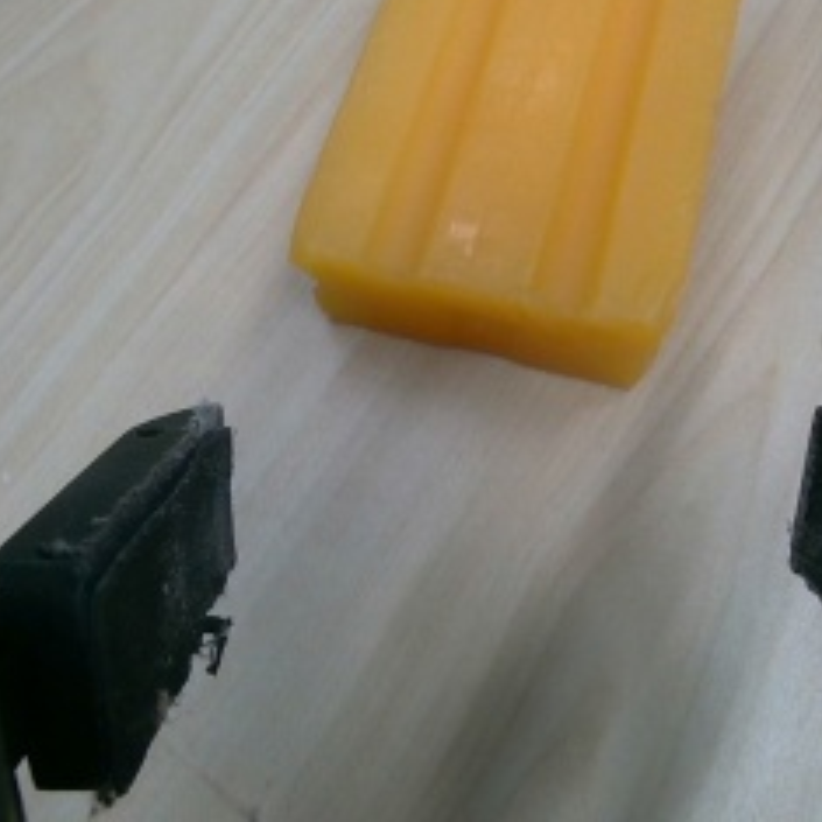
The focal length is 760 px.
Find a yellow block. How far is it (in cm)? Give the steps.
Location: (501, 211)
Opposite edges: (340, 109), (702, 189)
Size in pixels = √((702 − 340)² + (189 − 109)²) = 371 px
True size ≈ 6.9 cm
Distance from the camera = focal length × true size ÷ size in pixels = 760 × 6.9 ÷ 371 = 14.1 cm
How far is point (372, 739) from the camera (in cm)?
13.9
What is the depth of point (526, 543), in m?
0.148
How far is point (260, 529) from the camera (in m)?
0.153
